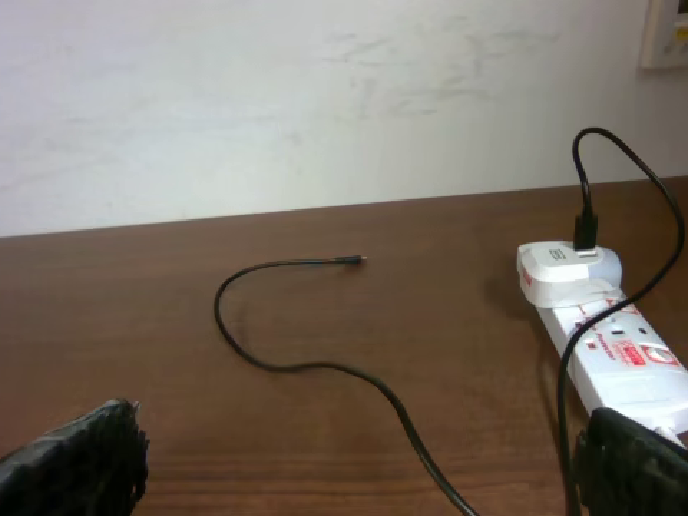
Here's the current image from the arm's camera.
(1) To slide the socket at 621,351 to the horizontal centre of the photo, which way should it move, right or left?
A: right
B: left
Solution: B
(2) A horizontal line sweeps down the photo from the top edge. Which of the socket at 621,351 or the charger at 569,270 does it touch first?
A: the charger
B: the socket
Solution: A
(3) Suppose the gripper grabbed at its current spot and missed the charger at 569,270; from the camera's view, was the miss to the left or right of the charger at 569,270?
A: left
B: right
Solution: A
